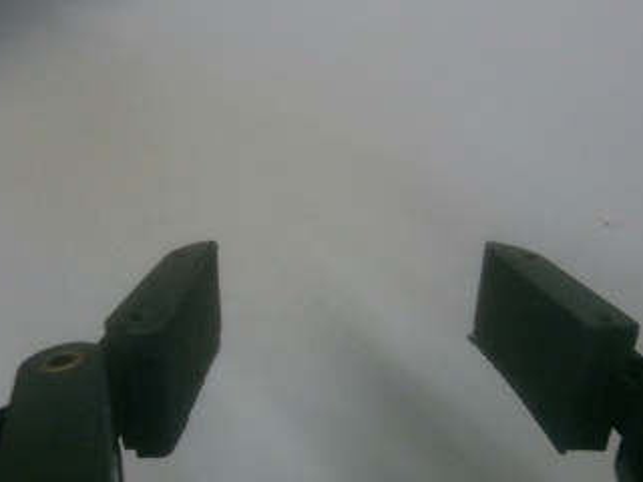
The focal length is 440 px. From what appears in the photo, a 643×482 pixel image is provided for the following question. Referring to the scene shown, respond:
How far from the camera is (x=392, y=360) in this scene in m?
0.161

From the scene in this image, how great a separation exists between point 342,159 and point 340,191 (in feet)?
0.065

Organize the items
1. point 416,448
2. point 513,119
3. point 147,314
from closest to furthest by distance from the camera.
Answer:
point 147,314
point 416,448
point 513,119

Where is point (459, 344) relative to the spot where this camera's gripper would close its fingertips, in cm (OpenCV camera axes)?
(4.4, 3.2, 4.9)

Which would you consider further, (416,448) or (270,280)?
(270,280)

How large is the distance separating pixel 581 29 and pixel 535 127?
8.8 cm

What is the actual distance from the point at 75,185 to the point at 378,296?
0.543 ft

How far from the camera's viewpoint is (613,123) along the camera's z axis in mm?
212

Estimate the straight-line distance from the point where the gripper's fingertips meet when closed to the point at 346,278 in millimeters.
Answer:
69

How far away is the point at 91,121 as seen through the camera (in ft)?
0.813

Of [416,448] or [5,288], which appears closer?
[416,448]

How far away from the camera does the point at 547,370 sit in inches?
3.11

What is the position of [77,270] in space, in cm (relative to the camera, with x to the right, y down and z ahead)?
(-11.1, 1.3, 19.6)

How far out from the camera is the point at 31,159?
0.776 feet

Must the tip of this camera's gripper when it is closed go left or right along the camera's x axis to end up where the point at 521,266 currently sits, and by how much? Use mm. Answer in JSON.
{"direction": "right", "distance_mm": 34}

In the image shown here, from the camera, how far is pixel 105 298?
18.7 cm

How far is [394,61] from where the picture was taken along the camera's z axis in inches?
9.85

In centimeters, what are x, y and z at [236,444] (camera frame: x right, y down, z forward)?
(-3.0, 7.1, 15.0)

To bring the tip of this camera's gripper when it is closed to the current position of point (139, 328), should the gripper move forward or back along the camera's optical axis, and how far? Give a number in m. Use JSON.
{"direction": "back", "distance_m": 0.046}

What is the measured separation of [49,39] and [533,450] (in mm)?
373

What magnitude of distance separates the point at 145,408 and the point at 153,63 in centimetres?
25.8

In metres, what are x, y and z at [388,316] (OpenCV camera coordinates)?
(0.026, 0.029, 0.170)

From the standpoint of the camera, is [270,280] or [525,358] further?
[270,280]

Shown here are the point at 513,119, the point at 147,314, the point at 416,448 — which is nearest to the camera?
the point at 147,314

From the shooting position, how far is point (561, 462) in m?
0.138

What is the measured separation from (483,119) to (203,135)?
14.4 cm

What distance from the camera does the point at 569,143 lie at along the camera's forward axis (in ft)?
0.681
